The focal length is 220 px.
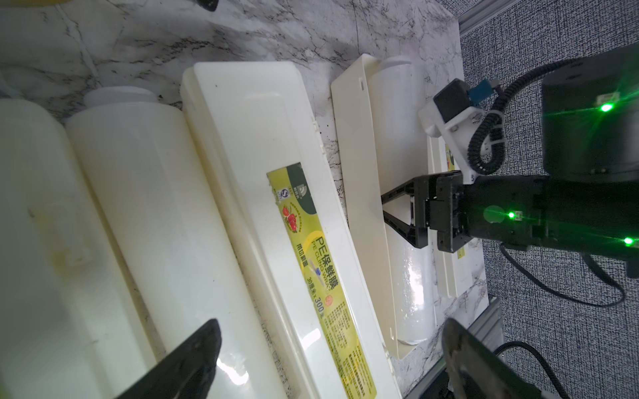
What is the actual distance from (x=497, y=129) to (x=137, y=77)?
297 millimetres

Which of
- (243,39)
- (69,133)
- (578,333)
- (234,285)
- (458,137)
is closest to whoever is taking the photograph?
(69,133)

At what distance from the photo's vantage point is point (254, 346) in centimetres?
17.8

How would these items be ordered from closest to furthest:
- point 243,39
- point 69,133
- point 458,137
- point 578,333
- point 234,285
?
point 69,133 → point 234,285 → point 458,137 → point 243,39 → point 578,333

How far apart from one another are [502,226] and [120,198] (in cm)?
27.2

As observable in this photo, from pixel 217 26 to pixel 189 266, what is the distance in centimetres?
21.5

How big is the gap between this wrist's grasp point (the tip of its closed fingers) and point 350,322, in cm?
10.8

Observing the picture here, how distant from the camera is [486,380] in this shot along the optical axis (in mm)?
70

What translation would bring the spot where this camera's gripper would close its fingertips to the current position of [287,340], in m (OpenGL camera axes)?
(-0.029, -0.045, -0.070)

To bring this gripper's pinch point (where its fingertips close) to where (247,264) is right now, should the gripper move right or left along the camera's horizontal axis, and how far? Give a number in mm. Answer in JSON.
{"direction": "left", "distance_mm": 59}

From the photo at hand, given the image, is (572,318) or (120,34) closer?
(120,34)

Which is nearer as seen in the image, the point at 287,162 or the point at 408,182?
the point at 287,162

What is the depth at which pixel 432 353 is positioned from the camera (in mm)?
426

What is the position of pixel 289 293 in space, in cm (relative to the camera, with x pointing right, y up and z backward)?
(-2.6, -6.0, -15.9)

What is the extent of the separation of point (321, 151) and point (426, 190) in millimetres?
101

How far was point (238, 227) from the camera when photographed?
0.154 meters

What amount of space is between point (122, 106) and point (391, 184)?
240mm

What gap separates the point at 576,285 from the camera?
0.520m

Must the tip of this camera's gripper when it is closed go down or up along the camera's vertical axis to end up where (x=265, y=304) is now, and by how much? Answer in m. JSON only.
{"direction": "down", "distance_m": 0.021}

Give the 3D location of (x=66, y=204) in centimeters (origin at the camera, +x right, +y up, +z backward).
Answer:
(-12.6, 0.0, -10.8)

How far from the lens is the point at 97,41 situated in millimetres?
168

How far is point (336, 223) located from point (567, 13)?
68.5cm

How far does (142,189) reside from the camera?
13.8 cm

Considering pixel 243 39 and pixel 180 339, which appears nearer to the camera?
pixel 180 339

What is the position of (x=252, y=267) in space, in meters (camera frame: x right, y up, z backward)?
(-0.053, -0.044, -0.162)

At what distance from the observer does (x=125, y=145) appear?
0.438 feet

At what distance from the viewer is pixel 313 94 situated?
28.4 centimetres
